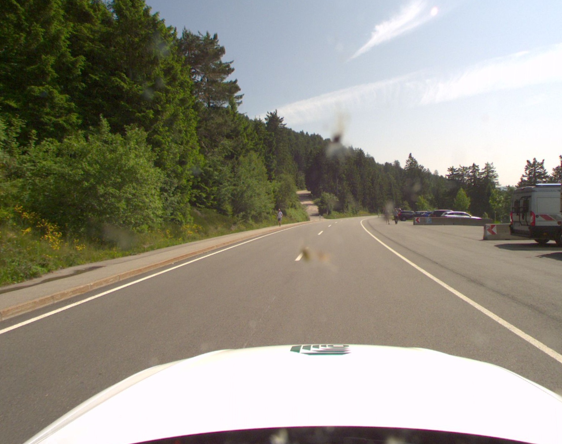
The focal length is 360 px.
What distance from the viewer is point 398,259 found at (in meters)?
10.8

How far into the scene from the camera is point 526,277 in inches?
300

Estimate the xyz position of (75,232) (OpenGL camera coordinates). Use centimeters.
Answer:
(-714, -35, -1337)

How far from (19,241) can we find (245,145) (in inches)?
1303

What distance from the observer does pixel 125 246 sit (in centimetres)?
1485

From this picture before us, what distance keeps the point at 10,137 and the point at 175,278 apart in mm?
11205

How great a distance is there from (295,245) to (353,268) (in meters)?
6.76

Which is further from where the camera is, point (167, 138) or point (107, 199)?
point (167, 138)

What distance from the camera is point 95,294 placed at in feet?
24.2

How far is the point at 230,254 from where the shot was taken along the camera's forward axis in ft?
43.6

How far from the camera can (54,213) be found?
14295mm

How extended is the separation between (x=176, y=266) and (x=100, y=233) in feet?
18.1

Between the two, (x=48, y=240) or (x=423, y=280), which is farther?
(x=48, y=240)

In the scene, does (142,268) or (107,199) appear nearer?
(142,268)

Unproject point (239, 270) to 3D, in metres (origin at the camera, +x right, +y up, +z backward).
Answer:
(-1.04, -1.24, -9.54)

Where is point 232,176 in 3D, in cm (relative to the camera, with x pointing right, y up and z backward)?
(-479, 458, -3660)

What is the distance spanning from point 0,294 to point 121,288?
2.09m

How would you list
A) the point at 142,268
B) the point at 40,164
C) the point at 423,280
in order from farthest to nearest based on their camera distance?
the point at 40,164
the point at 142,268
the point at 423,280

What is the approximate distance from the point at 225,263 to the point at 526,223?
12424mm

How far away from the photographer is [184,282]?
27.1ft

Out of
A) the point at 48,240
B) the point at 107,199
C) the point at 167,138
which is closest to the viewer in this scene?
the point at 48,240

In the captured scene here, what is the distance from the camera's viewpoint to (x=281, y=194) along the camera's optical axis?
55.5 metres

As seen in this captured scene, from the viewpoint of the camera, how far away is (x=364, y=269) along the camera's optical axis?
9.04 meters
